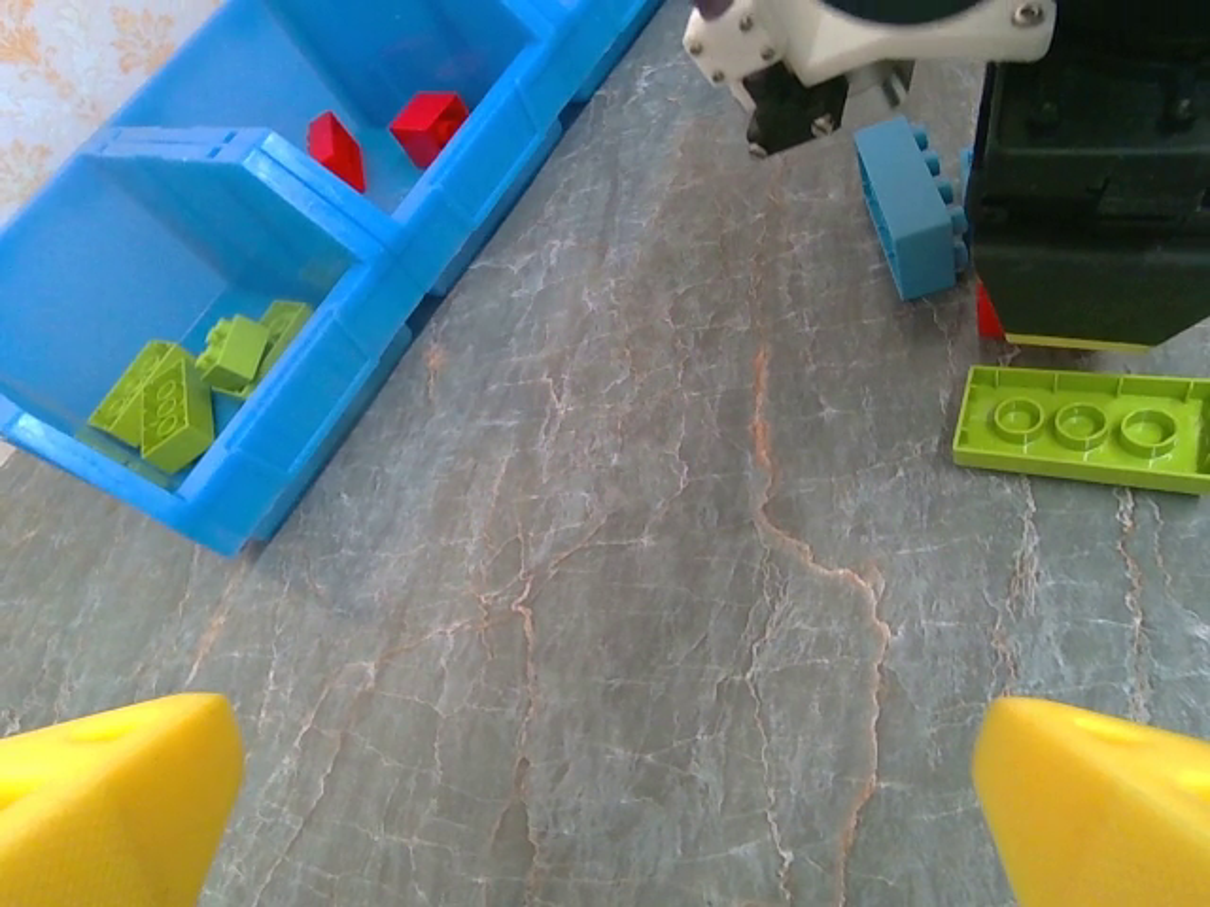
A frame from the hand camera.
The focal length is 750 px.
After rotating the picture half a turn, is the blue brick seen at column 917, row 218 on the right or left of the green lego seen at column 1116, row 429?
right
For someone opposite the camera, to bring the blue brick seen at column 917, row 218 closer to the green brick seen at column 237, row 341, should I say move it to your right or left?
right
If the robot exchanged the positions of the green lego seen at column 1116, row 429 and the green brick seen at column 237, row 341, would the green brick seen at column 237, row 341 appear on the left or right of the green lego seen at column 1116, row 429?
right
